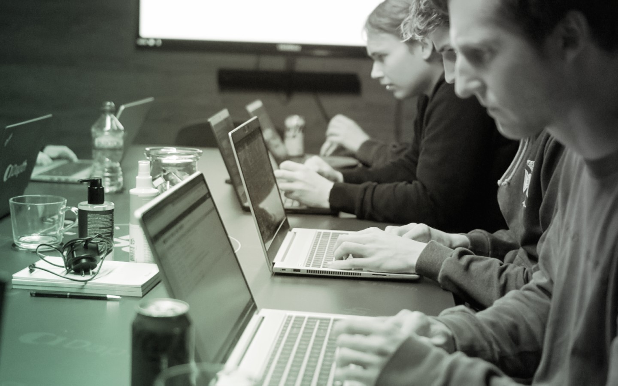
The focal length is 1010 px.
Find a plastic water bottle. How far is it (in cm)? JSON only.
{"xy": [108, 149], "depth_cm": 235.9}
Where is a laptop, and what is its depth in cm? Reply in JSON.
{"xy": [224, 279], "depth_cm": 136.7}
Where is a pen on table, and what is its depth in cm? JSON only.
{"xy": [73, 295], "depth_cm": 151.4}
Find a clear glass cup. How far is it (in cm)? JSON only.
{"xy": [203, 376], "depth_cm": 101.9}
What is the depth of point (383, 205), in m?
2.104
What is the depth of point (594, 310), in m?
1.198
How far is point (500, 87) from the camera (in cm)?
120.8
